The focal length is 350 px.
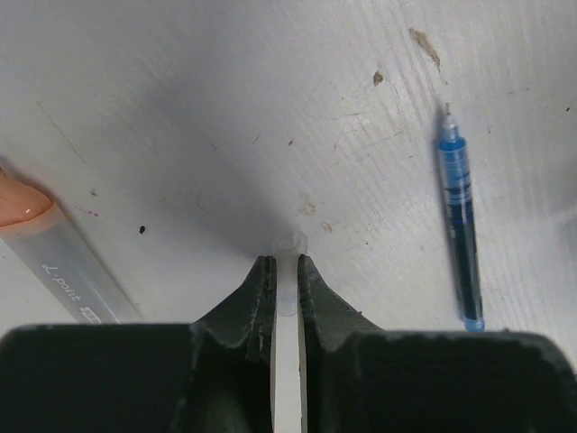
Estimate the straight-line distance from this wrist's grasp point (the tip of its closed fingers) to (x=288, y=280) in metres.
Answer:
0.014

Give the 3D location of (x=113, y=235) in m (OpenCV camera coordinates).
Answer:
(-0.073, 0.007, 0.145)

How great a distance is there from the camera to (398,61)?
0.110 metres

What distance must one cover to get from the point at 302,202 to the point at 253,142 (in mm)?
31

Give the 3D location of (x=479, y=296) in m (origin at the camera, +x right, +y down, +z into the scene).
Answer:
(0.092, 0.037, 0.170)

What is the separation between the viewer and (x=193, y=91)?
11.3 centimetres

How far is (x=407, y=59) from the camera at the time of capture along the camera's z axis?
110 mm

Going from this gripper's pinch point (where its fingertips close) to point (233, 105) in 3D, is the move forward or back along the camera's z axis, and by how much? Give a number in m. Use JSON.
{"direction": "back", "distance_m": 0.033}

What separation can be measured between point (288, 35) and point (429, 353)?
0.327ft

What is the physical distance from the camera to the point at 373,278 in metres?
0.165

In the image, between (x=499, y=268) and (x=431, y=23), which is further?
(x=499, y=268)

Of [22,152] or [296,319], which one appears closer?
[22,152]

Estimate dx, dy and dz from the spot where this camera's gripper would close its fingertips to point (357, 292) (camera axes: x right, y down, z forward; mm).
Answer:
(33, 17, 21)

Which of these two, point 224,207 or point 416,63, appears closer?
point 416,63

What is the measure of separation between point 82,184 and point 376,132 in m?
0.109

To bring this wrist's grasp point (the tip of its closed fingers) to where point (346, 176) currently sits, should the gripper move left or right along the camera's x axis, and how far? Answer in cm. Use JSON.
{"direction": "right", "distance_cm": 2.2}

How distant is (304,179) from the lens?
0.133 m

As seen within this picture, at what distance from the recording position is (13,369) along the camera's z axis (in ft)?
0.103

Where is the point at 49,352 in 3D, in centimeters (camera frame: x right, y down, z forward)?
(-2.2, 1.2, 3.2)

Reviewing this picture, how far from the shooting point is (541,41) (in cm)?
10.8

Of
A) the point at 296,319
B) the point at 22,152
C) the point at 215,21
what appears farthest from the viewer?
the point at 296,319

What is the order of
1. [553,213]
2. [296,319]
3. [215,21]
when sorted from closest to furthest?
[215,21] < [553,213] < [296,319]

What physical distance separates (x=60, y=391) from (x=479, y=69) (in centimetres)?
13.1

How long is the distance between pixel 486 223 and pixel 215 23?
5.07 inches

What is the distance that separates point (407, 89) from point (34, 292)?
0.181m

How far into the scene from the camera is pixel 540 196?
0.141 metres

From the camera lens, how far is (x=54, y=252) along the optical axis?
0.133m
